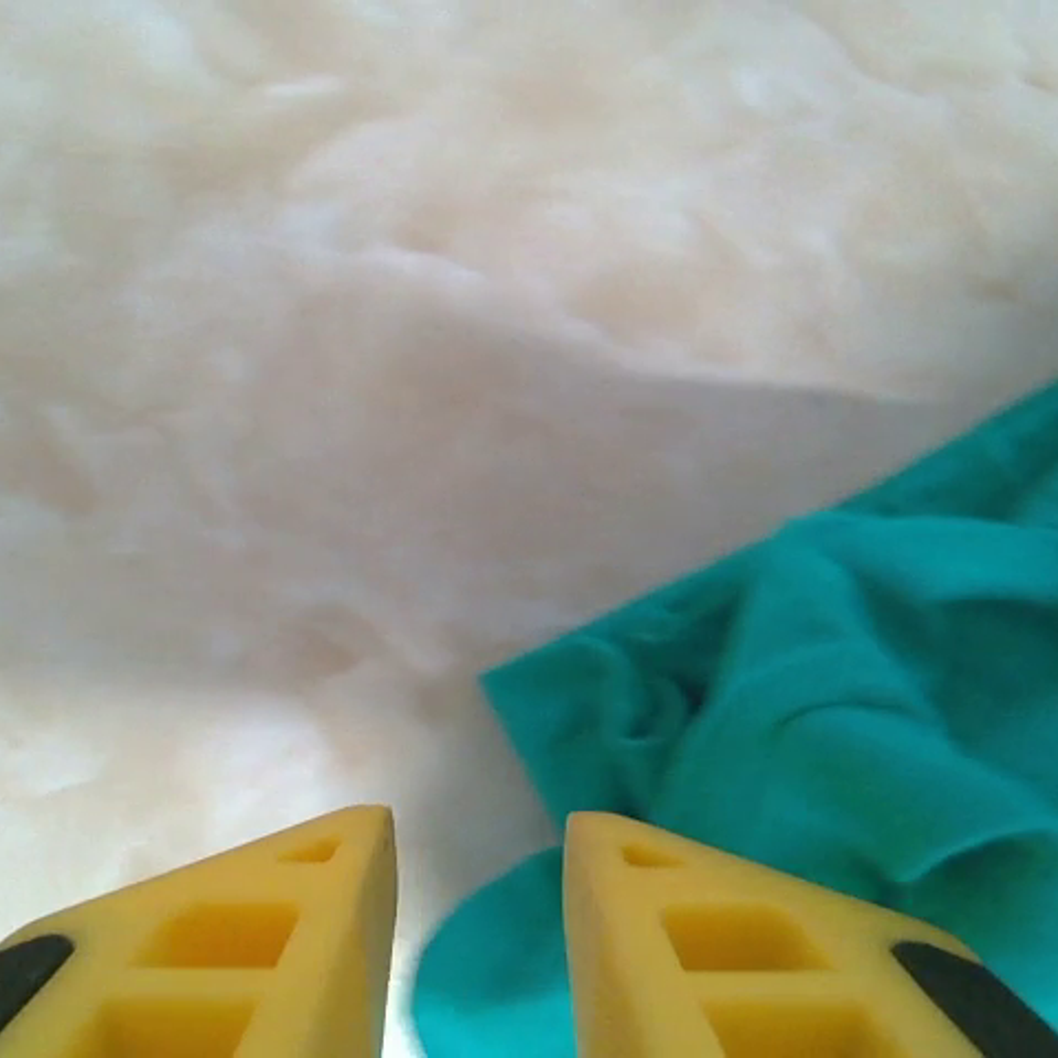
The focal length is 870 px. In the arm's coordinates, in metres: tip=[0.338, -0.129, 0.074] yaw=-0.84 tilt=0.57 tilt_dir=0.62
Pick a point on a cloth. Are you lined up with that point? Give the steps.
Cloth: pixel (1021, 567)
Where the gripper would land: (456, 765)
Gap right in the image ≈ 0.080 m
Gap up in the image ≈ 0.033 m
Image right, in the arm's axes = (cos(yaw), sin(yaw)) = (cos(-0.84), sin(-0.84)) = (0.667, -0.745)
Image up, in the arm's axes = (-sin(yaw), cos(yaw)) = (0.745, 0.667)
Move = gap right × image right + gap up × image up = 0.080 × (0.667, -0.745) + 0.033 × (0.745, 0.667) = (0.078, -0.038) m
Target = tip + move = (0.338, -0.129) + (0.078, -0.038) = (0.416, -0.167) m
Length of the move = √(0.078² + (-0.038)²) = 0.087 m
Lined up (within 0.02 m)? 0.087 ≥ 0.02, so no
